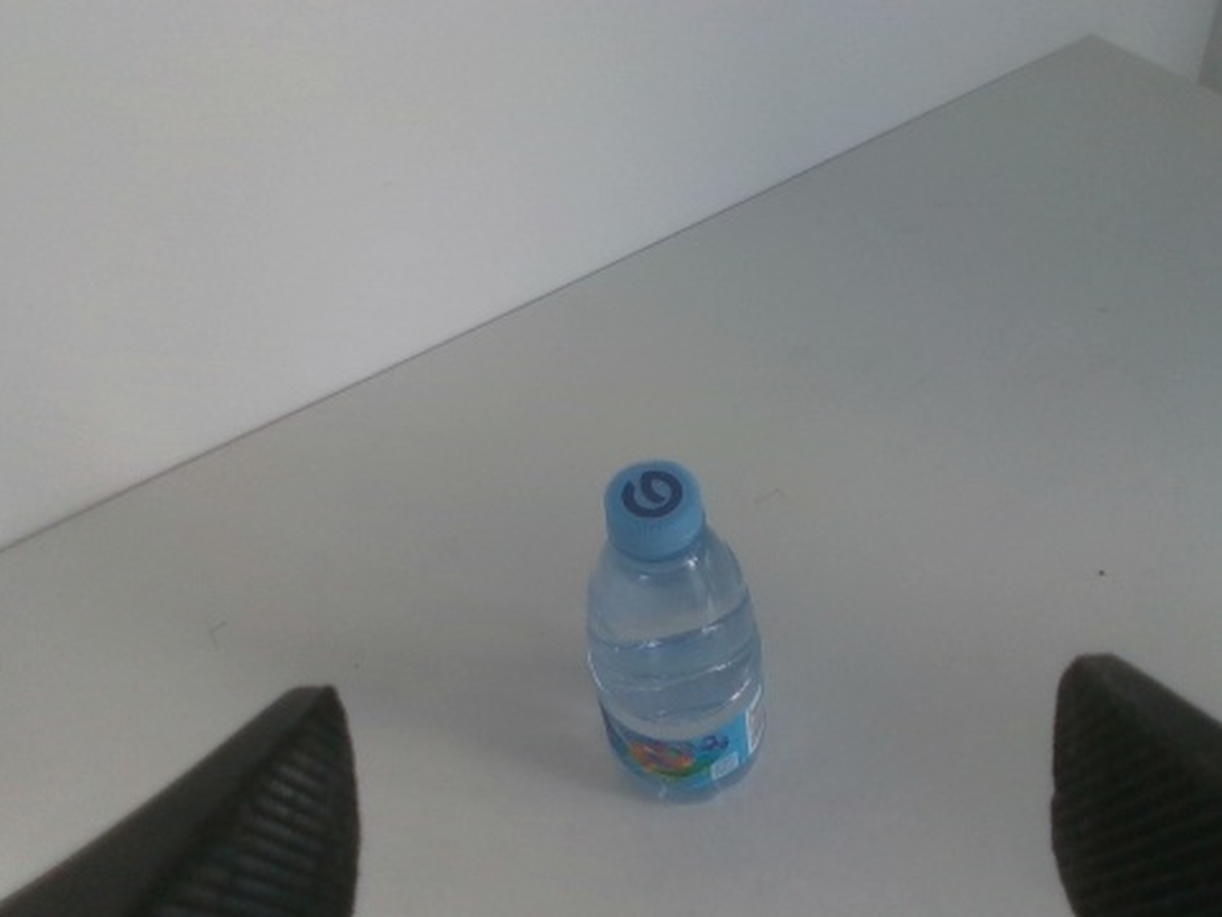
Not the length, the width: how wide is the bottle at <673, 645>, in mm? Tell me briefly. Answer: Measured across, the bottle at <673, 645> comes to 60 millimeters.
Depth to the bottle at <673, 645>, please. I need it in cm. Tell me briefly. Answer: The camera is separated from the bottle at <673, 645> by 39.4 centimeters.
